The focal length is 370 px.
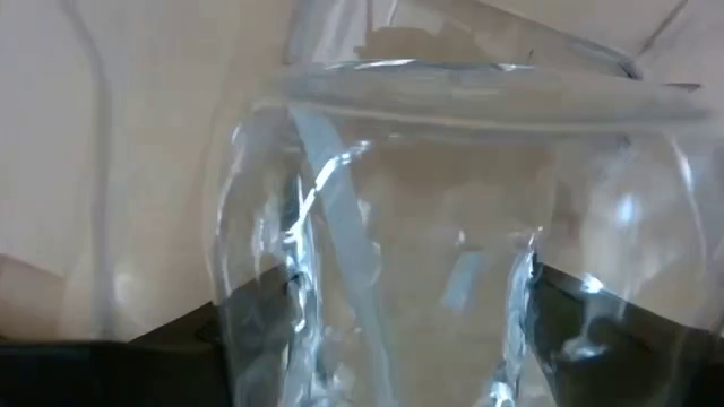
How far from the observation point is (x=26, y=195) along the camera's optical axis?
17.7 centimetres

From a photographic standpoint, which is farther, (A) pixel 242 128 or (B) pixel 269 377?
(A) pixel 242 128

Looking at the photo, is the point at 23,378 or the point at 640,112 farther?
the point at 640,112

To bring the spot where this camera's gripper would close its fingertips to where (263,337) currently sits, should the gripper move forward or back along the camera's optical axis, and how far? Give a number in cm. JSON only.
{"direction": "back", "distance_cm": 3.0}

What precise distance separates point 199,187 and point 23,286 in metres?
0.122

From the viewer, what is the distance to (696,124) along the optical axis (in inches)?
5.94

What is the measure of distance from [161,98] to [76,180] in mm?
62

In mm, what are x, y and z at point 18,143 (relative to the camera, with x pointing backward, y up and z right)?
(-168, 30, -161)

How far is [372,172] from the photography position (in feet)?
0.478

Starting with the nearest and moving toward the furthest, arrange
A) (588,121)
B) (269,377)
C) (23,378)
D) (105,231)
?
(23,378) → (269,377) → (588,121) → (105,231)

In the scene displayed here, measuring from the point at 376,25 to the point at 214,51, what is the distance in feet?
0.223

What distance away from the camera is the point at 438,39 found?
14.7 centimetres

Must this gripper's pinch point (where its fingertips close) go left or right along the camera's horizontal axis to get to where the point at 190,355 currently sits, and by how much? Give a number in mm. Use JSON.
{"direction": "left", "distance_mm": 37}

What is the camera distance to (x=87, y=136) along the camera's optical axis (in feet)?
0.544

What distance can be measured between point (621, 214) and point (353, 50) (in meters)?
0.130

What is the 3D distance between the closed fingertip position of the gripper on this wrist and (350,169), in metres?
0.052

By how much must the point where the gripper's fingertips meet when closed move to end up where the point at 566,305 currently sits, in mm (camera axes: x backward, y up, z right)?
(36, -1, 30)

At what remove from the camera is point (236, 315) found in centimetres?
7.1

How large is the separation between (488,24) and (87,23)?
16.3 centimetres

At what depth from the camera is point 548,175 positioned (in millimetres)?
147

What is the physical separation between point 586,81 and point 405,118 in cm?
7.5

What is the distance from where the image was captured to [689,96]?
0.149 meters

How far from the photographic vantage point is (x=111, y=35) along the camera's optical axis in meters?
0.150

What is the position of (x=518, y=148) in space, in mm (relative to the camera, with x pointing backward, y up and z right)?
(-146, 24, 61)

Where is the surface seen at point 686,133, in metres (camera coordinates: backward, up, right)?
(-0.149, 0.031, 0.132)

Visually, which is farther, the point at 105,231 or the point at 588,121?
the point at 105,231

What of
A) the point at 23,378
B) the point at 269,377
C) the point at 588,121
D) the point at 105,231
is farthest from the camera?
the point at 105,231
